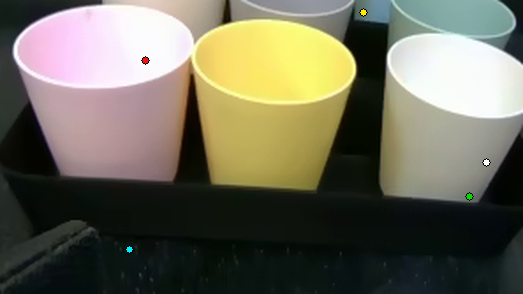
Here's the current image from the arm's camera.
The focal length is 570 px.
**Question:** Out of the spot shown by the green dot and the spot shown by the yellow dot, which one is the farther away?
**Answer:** The spot shown by the yellow dot is the more distant one.

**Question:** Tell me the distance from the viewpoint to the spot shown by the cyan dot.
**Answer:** The spot shown by the cyan dot sits about 28.8 cm away.

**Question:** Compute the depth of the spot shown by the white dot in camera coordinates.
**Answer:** The depth is 25.9 cm.

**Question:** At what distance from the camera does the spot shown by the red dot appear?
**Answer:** The depth is 29.2 cm.

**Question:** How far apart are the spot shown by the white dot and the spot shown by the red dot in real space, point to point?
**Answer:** Somewhere around 17.4 cm.

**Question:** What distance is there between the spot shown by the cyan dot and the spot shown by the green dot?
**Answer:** Best guess: 16.6 cm.

